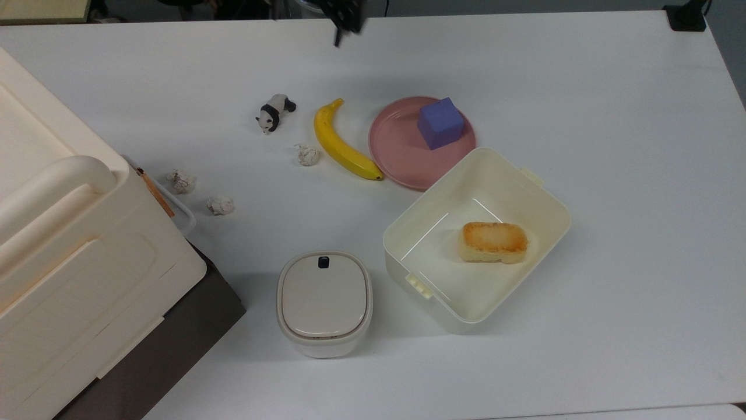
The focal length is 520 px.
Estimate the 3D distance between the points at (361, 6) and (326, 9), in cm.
4.5
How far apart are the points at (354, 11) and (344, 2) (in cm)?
3.9
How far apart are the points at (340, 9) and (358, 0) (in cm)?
4.5
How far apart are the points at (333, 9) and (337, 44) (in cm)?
5.7
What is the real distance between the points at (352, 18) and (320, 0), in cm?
4.5
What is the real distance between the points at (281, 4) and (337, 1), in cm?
9.1
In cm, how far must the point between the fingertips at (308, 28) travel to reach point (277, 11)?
4.6
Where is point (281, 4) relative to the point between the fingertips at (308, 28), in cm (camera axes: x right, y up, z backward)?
-3.5, 2.8, 1.1
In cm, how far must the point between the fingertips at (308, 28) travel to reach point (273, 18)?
4.7
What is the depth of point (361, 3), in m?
0.614
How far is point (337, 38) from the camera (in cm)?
68.4
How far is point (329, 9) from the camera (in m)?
0.634
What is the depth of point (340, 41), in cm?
69.5
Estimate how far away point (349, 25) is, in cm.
66.0
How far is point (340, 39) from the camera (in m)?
0.692
